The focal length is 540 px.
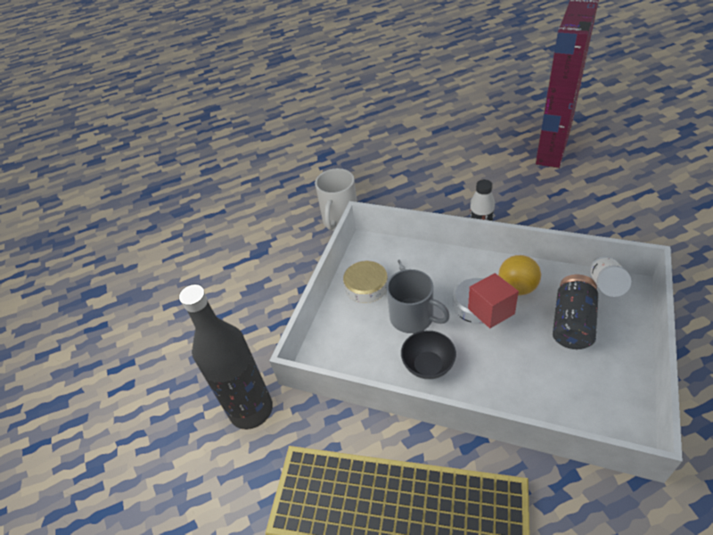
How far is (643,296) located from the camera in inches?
38.38

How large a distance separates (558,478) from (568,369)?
185 mm

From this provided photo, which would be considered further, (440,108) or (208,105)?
(208,105)

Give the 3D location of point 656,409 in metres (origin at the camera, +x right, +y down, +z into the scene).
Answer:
(0.459, 0.217, 0.830)

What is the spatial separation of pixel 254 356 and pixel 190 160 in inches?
26.39

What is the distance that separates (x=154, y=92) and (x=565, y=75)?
1.218 meters

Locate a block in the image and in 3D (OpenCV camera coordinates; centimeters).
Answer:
(492, 300), at (22.1, 5.3, 88.3)

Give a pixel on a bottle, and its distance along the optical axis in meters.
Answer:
[226, 364], 0.749 meters

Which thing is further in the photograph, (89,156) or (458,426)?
(89,156)

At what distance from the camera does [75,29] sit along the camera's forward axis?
2.091 meters

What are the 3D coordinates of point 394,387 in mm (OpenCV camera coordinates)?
(58, 182, 824)

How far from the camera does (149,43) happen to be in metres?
1.937

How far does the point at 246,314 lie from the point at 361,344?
0.786 feet

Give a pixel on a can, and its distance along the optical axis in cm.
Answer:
[365,281], 102.2 cm

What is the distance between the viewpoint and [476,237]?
107.4cm

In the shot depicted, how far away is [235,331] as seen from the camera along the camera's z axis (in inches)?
30.16

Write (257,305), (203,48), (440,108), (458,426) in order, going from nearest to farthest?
1. (458,426)
2. (257,305)
3. (440,108)
4. (203,48)

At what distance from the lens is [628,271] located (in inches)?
39.85

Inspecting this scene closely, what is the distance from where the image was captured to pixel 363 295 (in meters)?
1.010

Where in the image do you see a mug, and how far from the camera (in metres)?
(413, 292), 1.011 metres

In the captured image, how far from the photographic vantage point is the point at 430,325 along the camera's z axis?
981mm
